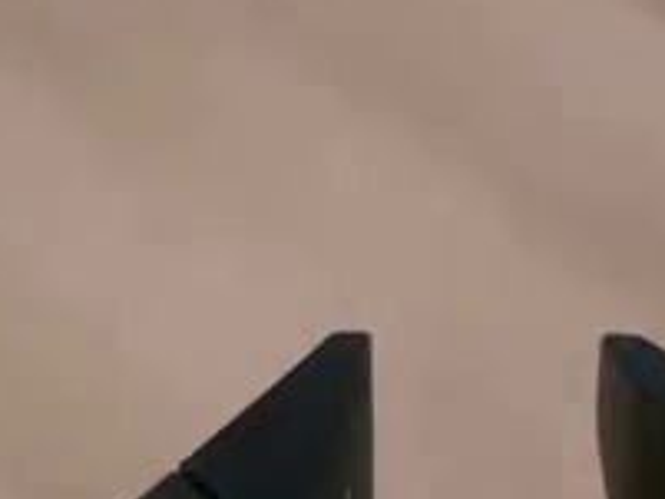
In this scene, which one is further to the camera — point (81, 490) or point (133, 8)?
point (133, 8)

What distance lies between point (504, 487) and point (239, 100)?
0.435 feet

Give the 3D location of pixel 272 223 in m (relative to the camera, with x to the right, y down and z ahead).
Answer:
(-0.016, -0.008, 0.304)

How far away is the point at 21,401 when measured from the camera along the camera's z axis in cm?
28.4

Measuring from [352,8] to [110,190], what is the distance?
0.092 m

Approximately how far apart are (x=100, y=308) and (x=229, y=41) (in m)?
0.089

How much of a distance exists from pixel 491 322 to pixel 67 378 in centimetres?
11.5

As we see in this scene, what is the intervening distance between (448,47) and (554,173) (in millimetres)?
51

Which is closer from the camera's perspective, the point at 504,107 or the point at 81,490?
the point at 81,490

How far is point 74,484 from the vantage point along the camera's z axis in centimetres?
27.9

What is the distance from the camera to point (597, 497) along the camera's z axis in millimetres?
285

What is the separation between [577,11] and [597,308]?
97mm

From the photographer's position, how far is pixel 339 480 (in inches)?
3.08

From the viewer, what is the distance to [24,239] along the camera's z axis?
0.978 ft

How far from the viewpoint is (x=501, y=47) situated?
32.7 centimetres

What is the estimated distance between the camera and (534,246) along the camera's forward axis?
0.307 m

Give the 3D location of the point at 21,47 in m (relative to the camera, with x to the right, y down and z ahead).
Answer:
(-0.090, -0.059, 0.316)

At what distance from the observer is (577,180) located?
1.032ft

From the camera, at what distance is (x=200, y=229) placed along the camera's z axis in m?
0.302

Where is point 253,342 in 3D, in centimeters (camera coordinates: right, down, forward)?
(-2.1, 2.5, 29.4)
